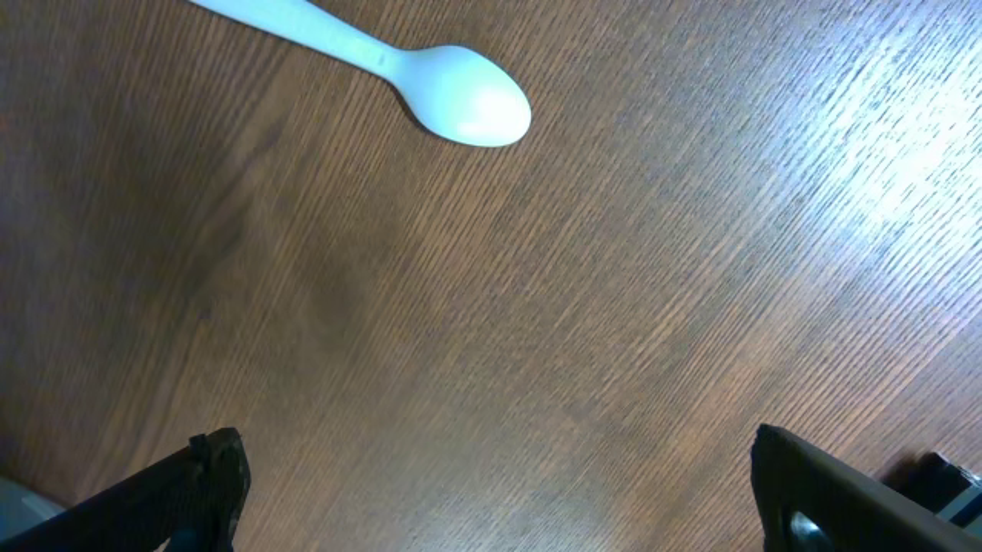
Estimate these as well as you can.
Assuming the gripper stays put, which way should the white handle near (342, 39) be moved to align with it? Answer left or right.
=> Right
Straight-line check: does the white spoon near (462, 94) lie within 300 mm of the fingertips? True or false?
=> True
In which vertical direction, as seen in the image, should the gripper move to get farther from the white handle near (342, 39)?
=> Down
